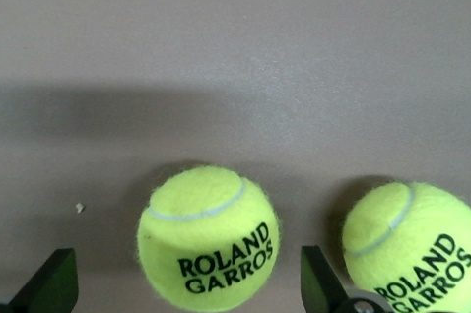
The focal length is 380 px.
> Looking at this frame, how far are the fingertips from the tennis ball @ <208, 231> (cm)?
1.4 cm in a straight line.
